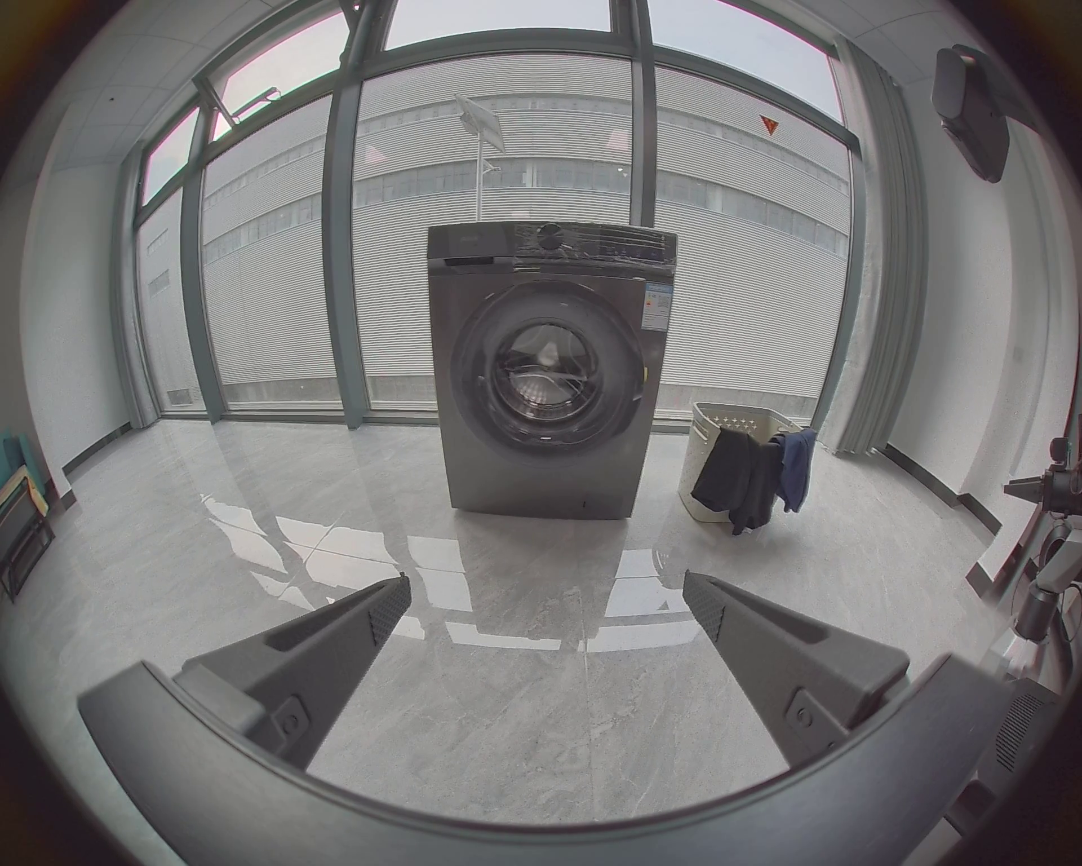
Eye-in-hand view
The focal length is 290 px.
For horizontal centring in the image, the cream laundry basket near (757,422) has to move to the left.
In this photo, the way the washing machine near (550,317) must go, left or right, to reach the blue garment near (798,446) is right.
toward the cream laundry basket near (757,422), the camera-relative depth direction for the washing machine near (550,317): farther
